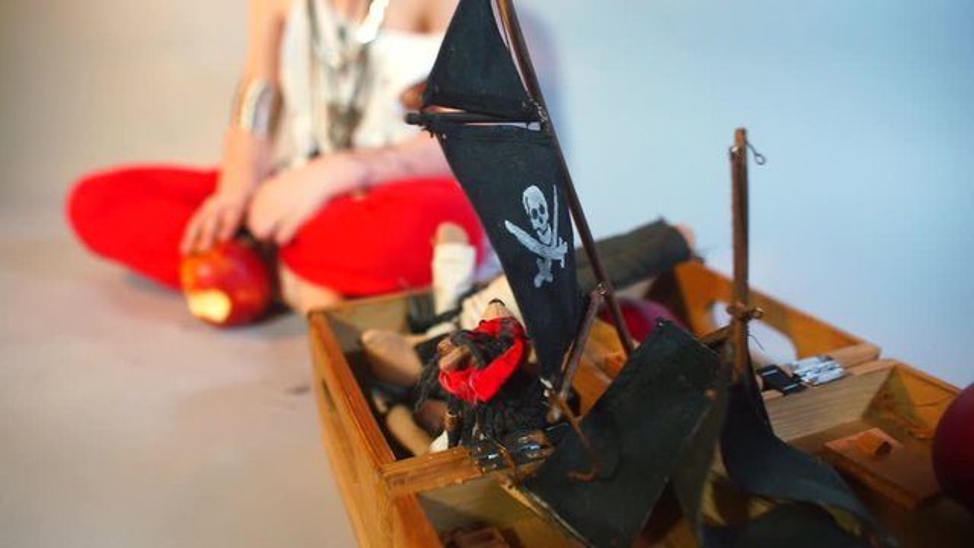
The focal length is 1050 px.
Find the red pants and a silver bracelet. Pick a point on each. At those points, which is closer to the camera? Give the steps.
Red pants: pixel (312, 254), depth ≈ 95.6 cm
Silver bracelet: pixel (256, 107), depth ≈ 108.8 cm
Depths: 95.6 < 108.8
Closer to the camera: red pants
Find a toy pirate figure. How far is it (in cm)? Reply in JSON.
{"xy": [489, 379], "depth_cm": 57.1}
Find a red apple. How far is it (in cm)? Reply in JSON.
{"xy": [227, 283], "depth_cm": 97.1}
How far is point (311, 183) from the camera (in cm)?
97.1
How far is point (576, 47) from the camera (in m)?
1.011
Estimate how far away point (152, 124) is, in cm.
147.9
